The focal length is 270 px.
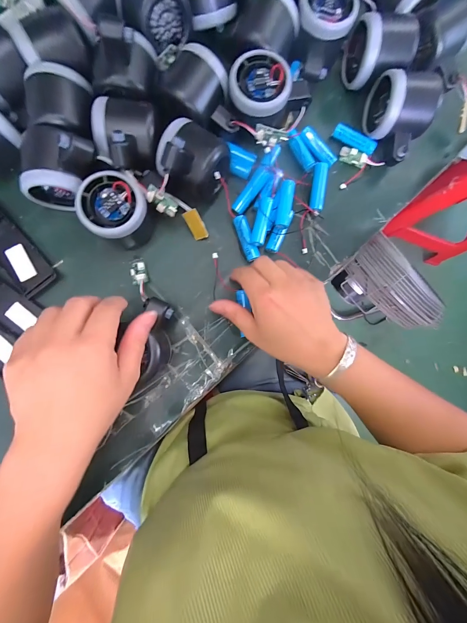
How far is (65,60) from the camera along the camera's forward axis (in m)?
0.247

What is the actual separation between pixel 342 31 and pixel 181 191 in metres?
0.225

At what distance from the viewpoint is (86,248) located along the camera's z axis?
28.3cm

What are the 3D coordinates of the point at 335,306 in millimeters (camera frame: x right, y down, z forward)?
(406, -18, 1057)

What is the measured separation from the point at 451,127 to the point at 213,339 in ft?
1.200

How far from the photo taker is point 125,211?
24.2cm

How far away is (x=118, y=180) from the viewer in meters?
0.239

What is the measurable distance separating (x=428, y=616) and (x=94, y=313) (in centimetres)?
24.5

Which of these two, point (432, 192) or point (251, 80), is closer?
point (251, 80)

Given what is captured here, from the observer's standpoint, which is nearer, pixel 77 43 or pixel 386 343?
pixel 77 43

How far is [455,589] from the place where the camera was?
0.412 feet

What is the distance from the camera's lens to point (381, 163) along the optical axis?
1.007ft

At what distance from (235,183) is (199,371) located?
8.45 inches

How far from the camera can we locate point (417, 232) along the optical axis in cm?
107.8

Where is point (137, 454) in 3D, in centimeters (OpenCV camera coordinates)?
(-10.1, 15.0, 28.0)

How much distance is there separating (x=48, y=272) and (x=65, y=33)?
0.219 metres

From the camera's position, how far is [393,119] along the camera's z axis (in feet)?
0.880

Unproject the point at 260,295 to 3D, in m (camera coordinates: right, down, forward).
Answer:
(0.023, -0.014, 0.229)

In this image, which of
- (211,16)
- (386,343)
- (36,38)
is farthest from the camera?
(386,343)

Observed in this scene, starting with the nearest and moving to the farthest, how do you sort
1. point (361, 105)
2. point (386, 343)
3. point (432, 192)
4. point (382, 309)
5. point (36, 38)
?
point (36, 38)
point (361, 105)
point (382, 309)
point (432, 192)
point (386, 343)

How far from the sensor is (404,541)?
0.144 meters

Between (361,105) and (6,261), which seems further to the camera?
(361,105)

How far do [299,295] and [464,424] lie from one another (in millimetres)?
197
